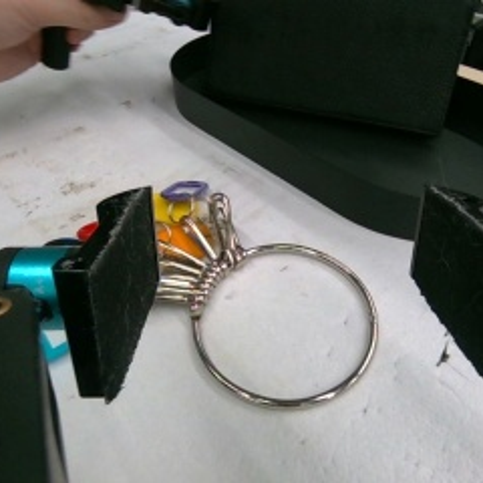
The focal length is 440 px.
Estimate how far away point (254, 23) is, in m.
0.33
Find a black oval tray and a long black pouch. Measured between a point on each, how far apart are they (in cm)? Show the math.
Black oval tray: at (447, 159), depth ≈ 29.1 cm
Long black pouch: at (353, 61), depth ≈ 30.5 cm
Offset in the image plane ≈ 9.4 cm
Depth offset = 30.5 - 29.1 = 1.4 cm
Total distance = √(offset in the image plane² + depth offset²) = √(9.4² + 1.4²) = 9.5 cm
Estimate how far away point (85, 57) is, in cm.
44.0
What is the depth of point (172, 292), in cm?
20.5
